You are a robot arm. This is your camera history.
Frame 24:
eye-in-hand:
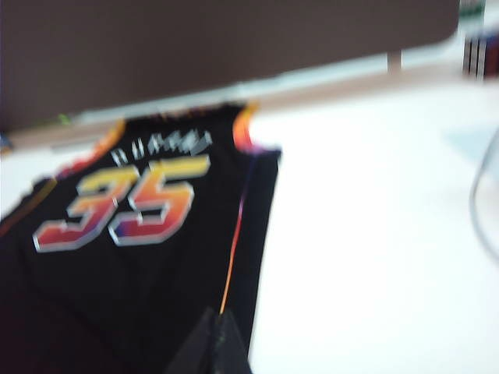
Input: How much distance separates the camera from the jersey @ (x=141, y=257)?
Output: 39 cm
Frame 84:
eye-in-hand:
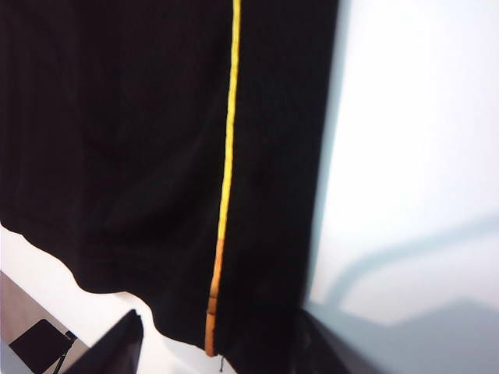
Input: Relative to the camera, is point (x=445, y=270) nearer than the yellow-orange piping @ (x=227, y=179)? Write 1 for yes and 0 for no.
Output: 1
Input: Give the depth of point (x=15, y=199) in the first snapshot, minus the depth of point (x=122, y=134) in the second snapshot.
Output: 45 cm
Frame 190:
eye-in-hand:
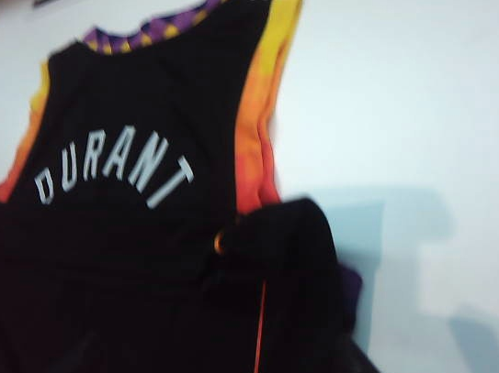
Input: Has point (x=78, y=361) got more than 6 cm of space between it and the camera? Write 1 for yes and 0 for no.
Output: 1
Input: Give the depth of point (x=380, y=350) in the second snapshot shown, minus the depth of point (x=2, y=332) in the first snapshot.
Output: -26 cm
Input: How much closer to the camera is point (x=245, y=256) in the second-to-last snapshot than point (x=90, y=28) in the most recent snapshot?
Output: 33 cm
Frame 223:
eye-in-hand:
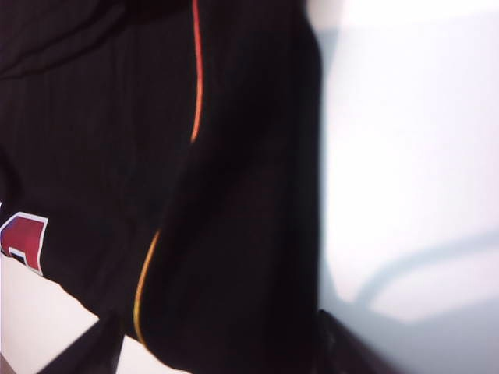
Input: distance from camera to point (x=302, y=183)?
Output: 11 cm
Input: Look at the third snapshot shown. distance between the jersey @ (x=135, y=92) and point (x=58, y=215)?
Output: 12 cm
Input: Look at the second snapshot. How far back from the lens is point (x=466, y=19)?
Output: 7 cm
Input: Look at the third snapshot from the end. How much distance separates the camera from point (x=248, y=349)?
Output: 11 cm
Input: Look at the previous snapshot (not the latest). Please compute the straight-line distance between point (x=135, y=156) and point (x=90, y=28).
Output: 20 cm
